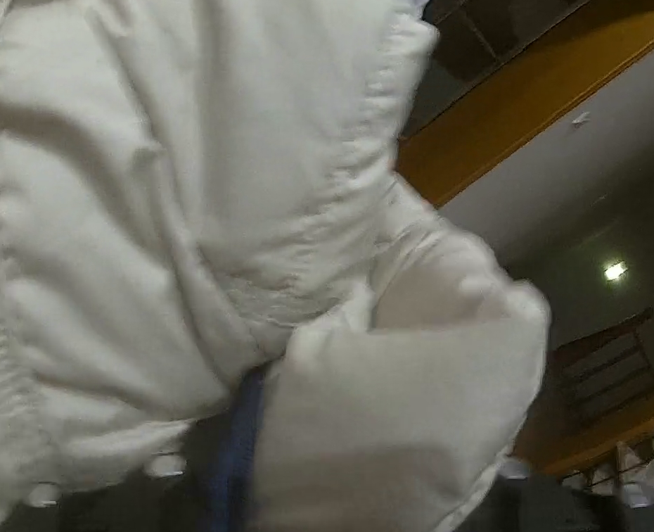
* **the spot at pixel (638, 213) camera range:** 9.5ft
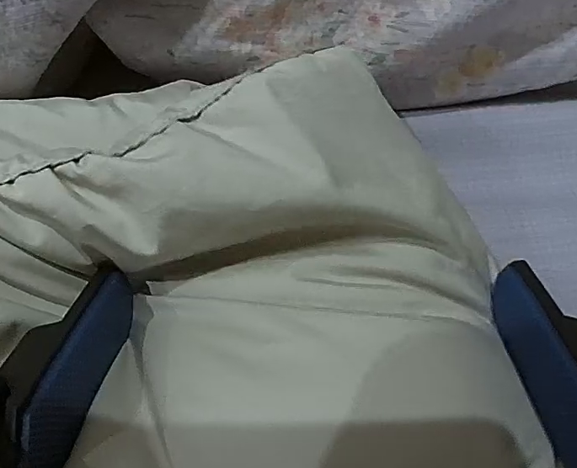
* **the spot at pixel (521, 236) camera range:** 0.5ft
